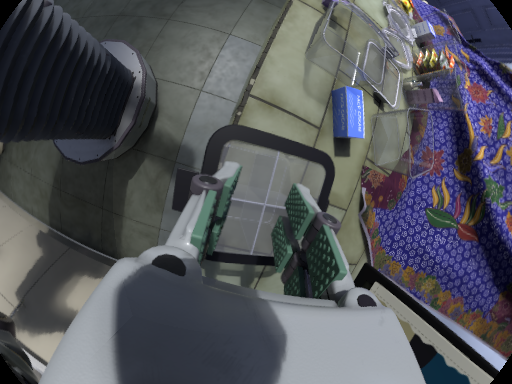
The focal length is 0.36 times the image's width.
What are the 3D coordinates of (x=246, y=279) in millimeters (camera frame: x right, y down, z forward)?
(-18, 170, 326)

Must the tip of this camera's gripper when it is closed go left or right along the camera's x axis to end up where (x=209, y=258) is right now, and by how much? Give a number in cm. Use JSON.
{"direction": "left", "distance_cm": 5.1}

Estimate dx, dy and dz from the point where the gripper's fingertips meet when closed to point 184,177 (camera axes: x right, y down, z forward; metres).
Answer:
(-0.067, -0.028, 0.031)

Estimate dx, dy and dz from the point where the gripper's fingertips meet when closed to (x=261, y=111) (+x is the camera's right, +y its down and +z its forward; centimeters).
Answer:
(0.7, -13.7, 12.9)

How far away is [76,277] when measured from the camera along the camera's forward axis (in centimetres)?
53.9

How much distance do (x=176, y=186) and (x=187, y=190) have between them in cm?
1.2

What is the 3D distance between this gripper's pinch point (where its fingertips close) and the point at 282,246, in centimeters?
2.9

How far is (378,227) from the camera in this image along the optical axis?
14.93 inches

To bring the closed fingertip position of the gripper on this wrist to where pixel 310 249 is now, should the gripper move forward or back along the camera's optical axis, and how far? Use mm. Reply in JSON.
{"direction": "back", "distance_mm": 40}

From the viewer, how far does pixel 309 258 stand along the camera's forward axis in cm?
8.5

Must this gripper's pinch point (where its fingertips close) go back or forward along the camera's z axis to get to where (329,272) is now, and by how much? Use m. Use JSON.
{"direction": "back", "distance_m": 0.068}

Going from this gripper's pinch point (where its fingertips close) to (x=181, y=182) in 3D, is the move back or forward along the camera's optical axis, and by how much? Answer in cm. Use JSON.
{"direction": "forward", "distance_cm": 3.1}

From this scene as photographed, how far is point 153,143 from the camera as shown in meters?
0.828

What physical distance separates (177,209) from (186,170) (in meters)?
0.039

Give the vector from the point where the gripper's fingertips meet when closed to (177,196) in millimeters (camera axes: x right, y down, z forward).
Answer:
(-75, -11, 34)

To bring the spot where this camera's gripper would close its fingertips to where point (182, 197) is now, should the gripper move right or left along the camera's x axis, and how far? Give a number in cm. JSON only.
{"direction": "left", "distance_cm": 7.0}

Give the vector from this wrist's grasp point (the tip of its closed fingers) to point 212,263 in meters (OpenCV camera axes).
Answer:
(-0.078, 0.111, 0.172)

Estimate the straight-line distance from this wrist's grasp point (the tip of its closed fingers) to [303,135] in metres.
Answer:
0.203

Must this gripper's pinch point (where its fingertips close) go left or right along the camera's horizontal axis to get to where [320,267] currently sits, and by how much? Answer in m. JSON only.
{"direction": "right", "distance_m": 0.026}

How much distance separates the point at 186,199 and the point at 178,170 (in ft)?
0.093
